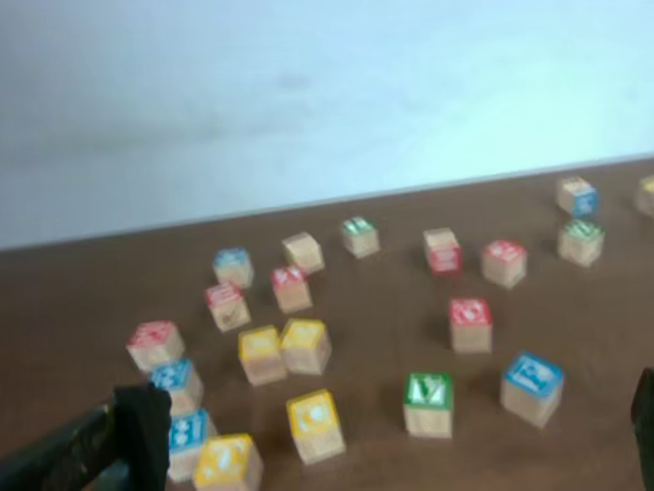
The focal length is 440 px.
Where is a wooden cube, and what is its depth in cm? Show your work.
Location: (315, 428)
Edges: (305, 395), (325, 457)
Span in pixels = √((325 - 305)² + (457 - 395)²) = 65 px
Physical span ≈ 4.4 cm
Depth = focal length · physical span / span in pixels = 440 · 4.4 / 65 = 29.8 cm
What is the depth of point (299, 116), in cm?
57.5
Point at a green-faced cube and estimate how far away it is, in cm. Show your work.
Location: (428, 388)
Edges: (429, 374), (429, 437)
Span in pixels = 437 - 374 = 63 px
Physical span ≈ 4.3 cm
Depth = focal length · physical span / span in pixels = 440 · 4.3 / 63 = 30.0 cm
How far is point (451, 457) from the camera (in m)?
0.30
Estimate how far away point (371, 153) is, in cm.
61.3
